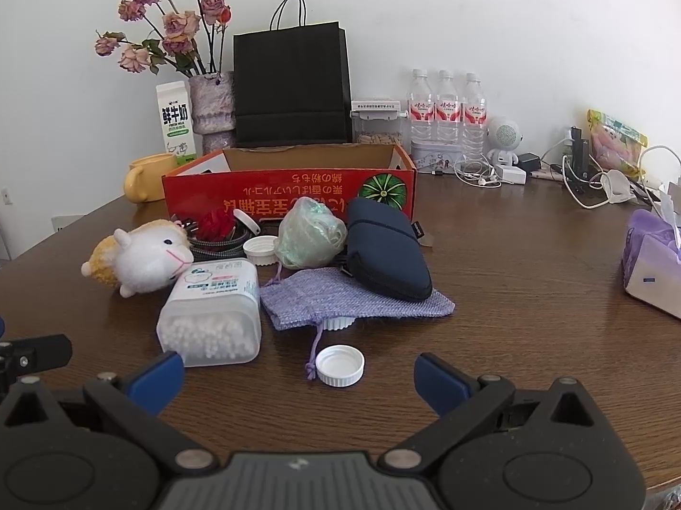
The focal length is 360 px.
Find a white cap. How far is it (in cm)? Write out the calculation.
Position in the image: (340, 363)
Edge pixels: (315, 365), (364, 365)
Apparent span = 364 - 315 = 49 px
True span ≈ 3.0 cm
Depth = focal length * true span / apparent span = 360 * 3.0 / 49 = 22.0 cm
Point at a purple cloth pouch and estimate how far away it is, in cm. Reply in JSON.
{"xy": [314, 296], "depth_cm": 25.4}
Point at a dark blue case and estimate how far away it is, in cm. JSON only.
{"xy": [385, 259], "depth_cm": 26.7}
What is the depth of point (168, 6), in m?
0.74
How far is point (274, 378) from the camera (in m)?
0.22
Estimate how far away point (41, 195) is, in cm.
119.3
